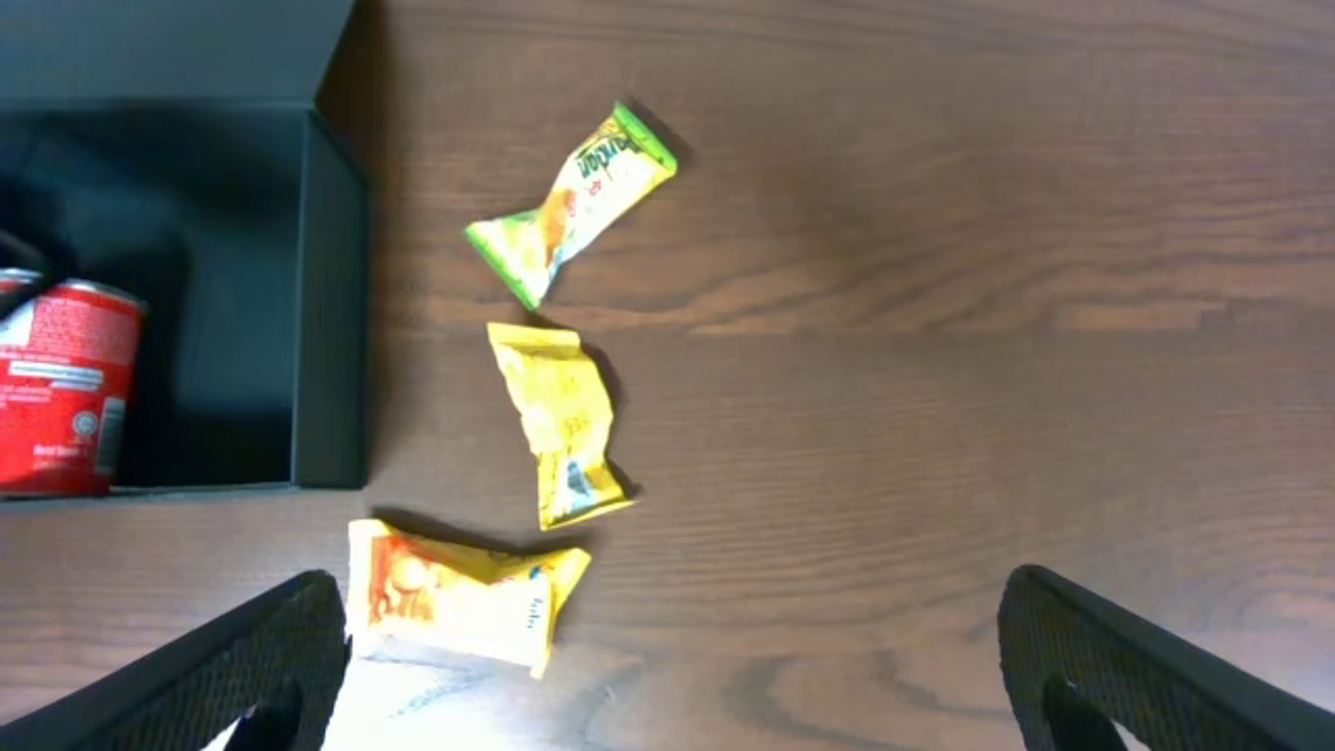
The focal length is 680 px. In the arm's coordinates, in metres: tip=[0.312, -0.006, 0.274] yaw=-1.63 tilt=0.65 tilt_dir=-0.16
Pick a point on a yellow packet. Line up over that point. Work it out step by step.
Yellow packet: pixel (553, 382)
Where the gripper would land: (621, 547)
Error right in the image: about -0.037 m
Error up in the image: about 0.085 m
Image right, in the arm's axes = (cos(yaw), sin(yaw)) = (cos(-1.63), sin(-1.63)) = (-0.059, -0.998)
Image up, in the arm's axes = (-sin(yaw), cos(yaw)) = (0.998, -0.059)
Move = error right * image right + error up * image up = -0.037 * (-0.059, -0.998) + 0.085 * (0.998, -0.059) = (0.087, 0.032) m
Goal = tip + move = (0.312, -0.006) + (0.087, 0.032) = (0.399, 0.026) m
Distance to move = sqrt(0.087^2 + 0.032^2) = 0.093 m
Lined up already (within 0.02 m)? 0.093 >= 0.02, so no
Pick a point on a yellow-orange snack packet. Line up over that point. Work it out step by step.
Yellow-orange snack packet: pixel (447, 595)
Where the gripper would land: (621, 547)
Error right in the image: about -0.084 m
Error up in the image: about -0.022 m
Image right, in the arm's axes = (cos(yaw), sin(yaw)) = (cos(-1.63), sin(-1.63)) = (-0.059, -0.998)
Image up, in the arm's axes = (-sin(yaw), cos(yaw)) = (0.998, -0.059)
Move = error right * image right + error up * image up = -0.084 * (-0.059, -0.998) + (-0.022) * (0.998, -0.059) = (-0.017, 0.085) m
Goal = tip + move = (0.312, -0.006) + (-0.017, 0.085) = (0.295, 0.079) m
Distance to move = sqrt((-0.017)^2 + 0.085^2) = 0.087 m
Lined up already (within 0.02 m)? 0.087 >= 0.02, so no
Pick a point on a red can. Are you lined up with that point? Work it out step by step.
Red can: pixel (71, 332)
Where the gripper would land: (621, 547)
Error right in the image: about -0.256 m
Error up in the image: about 0.096 m
Image right, in the arm's axes = (cos(yaw), sin(yaw)) = (cos(-1.63), sin(-1.63)) = (-0.059, -0.998)
Image up, in the arm's axes = (-sin(yaw), cos(yaw)) = (0.998, -0.059)
Move = error right * image right + error up * image up = -0.256 * (-0.059, -0.998) + 0.096 * (0.998, -0.059) = (0.111, 0.250) m
Goal = tip + move = (0.312, -0.006) + (0.111, 0.250) = (0.423, 0.244) m
Distance to move = sqrt(0.111^2 + 0.250^2) = 0.274 m
Lined up (within 0.02 m)? 0.274 >= 0.02, so no
